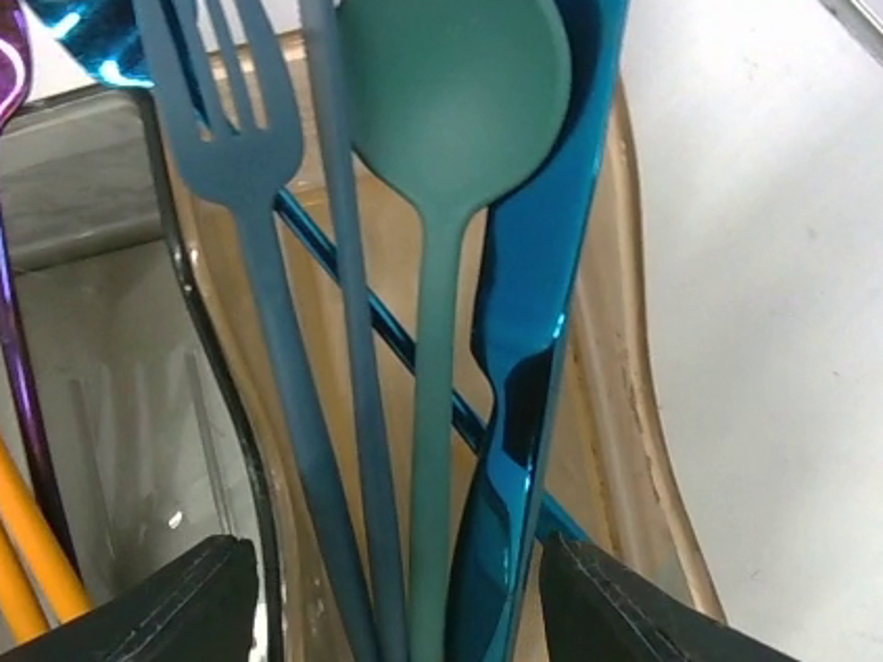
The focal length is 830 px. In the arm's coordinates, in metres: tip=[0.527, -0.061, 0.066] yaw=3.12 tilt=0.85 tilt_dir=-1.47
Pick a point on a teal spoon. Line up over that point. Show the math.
Teal spoon: pixel (456, 49)
Where the gripper would land: (395, 532)
Offset right in the image ~ 0.013 m
Offset up in the image ~ 0.082 m
Image right, in the arm's axes = (cos(yaw), sin(yaw)) = (cos(3.12), sin(3.12)) = (-1.000, 0.022)
Image up, in the arm's axes = (-sin(yaw), cos(yaw)) = (-0.022, -1.000)
Move = offset right * image right + offset up * image up = 0.013 * (-1.000, 0.022) + 0.082 * (-0.022, -1.000) = (-0.015, -0.082) m
Target = tip + move = (0.527, -0.061) + (-0.015, -0.082) = (0.512, -0.143) m
Distance to move = sqrt((-0.015)**2 + (-0.082)**2) = 0.083 m
Lined up already (within 0.02 m)? 0.083 >= 0.02, so no
